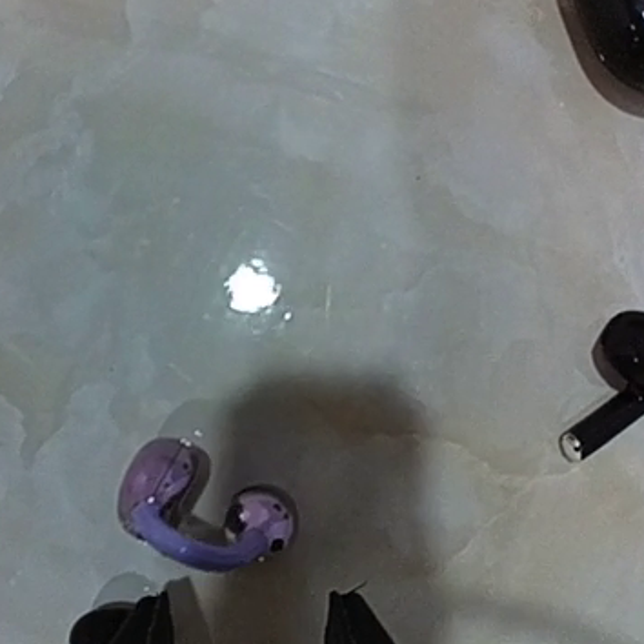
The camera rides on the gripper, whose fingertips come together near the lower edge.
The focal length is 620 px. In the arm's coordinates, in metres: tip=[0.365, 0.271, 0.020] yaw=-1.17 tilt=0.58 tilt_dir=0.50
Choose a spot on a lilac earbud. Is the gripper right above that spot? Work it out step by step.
Lilac earbud: pixel (162, 483)
Where the gripper would land: (252, 600)
Offset right in the image: about -0.015 m
Offset up in the image: about 0.024 m
Image right, in the arm's axes = (cos(yaw), sin(yaw)) = (cos(-1.17), sin(-1.17)) = (0.390, -0.921)
Image up, in the arm's axes = (-sin(yaw), cos(yaw)) = (0.921, 0.390)
Move = offset right * image right + offset up * image up = -0.015 * (0.390, -0.921) + 0.024 * (0.921, 0.390) = (0.016, 0.023) m
Goal = tip + move = (0.365, 0.271) + (0.016, 0.023) = (0.381, 0.294) m
Distance to move = sqrt(0.016^2 + 0.023^2) = 0.028 m
Lined up (within 0.02 m)? 0.028 >= 0.02, so no
